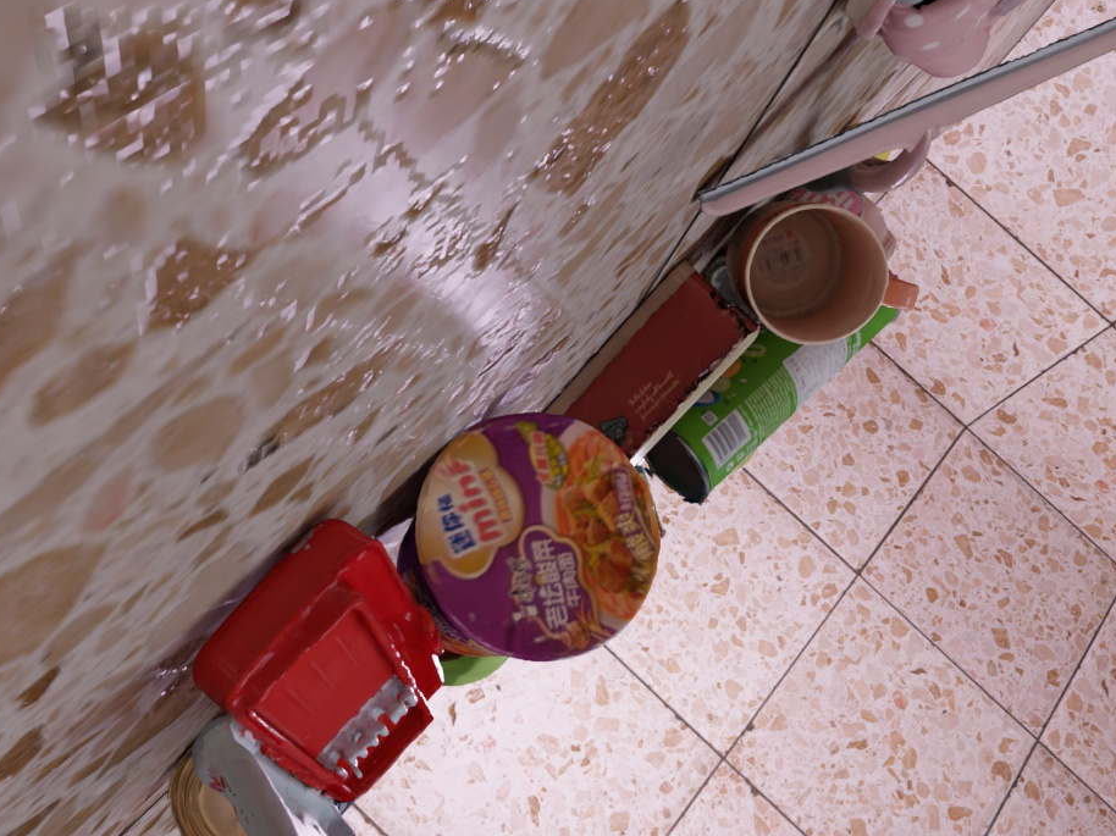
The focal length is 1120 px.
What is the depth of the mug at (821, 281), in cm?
69.9
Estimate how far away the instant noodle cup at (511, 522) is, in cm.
52.2
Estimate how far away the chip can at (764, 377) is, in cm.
80.9
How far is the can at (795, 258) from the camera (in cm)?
82.1
